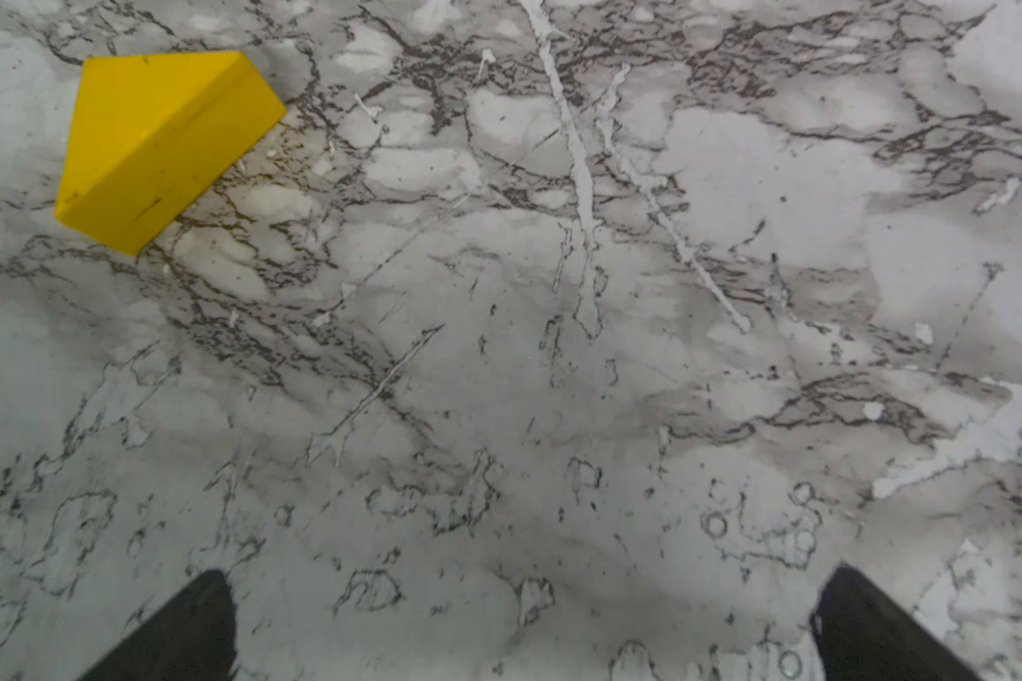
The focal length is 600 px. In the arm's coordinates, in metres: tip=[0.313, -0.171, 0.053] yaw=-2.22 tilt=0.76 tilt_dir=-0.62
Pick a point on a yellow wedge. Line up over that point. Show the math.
Yellow wedge: at (158, 143)
Going straight down, the gripper lands at: (520, 559)
Error right in the picture ≈ -0.089 m
Error up in the picture ≈ 0.093 m
Picture right, in the arm's axes = (cos(yaw), sin(yaw)) = (cos(-2.22), sin(-2.22)) = (-0.605, -0.797)
Picture up, in the arm's axes = (-sin(yaw), cos(yaw)) = (0.797, -0.605)
Move = error right × picture right + error up × picture up = -0.089 × (-0.605, -0.797) + 0.093 × (0.797, -0.605) = (0.128, 0.015) m
New position = tip + move = (0.313, -0.171) + (0.128, 0.015) = (0.441, -0.156) m
Distance to move = √(0.128² + 0.015²) = 0.129 m
Lined up before the move (within 0.02 m)? 0.129 ≥ 0.02, so no
